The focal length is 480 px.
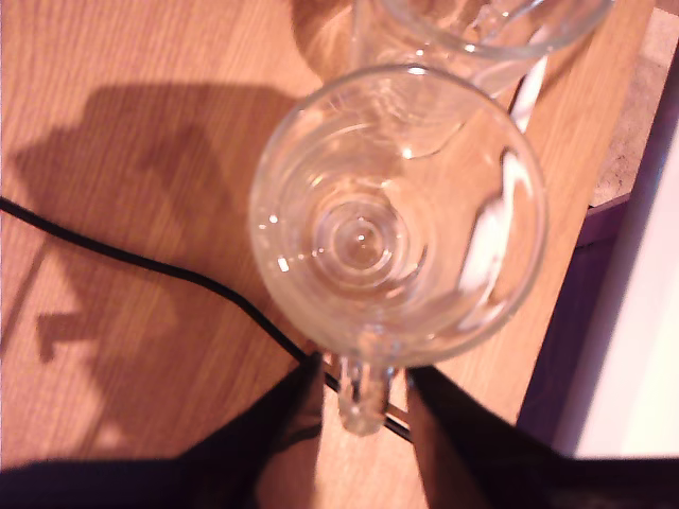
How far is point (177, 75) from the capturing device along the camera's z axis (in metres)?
0.209

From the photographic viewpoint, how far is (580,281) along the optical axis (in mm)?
231

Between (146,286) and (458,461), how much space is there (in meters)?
0.163

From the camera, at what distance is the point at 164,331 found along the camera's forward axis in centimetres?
20.5

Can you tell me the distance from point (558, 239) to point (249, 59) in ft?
0.524

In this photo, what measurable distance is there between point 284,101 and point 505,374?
15.7 centimetres

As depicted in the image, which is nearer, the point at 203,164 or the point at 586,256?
the point at 203,164

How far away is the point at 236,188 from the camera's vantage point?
8.26 inches

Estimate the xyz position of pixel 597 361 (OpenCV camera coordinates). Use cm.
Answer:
(11.4, 4.5, 22.3)

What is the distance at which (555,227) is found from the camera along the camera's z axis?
0.718ft

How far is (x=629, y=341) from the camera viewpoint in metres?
0.220

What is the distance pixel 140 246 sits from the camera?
206 mm

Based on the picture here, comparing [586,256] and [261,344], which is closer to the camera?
[261,344]

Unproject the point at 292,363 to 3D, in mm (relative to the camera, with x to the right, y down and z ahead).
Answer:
(-26, 43, 209)

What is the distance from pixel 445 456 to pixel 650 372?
17.3 centimetres

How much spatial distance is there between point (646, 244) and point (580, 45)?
0.320 ft

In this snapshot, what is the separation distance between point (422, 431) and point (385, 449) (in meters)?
0.109

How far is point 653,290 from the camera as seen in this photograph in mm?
221

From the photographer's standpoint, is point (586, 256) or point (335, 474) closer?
point (335, 474)

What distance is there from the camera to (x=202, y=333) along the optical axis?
0.677 feet

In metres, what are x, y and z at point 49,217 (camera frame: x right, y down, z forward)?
(-0.127, -0.020, 0.203)
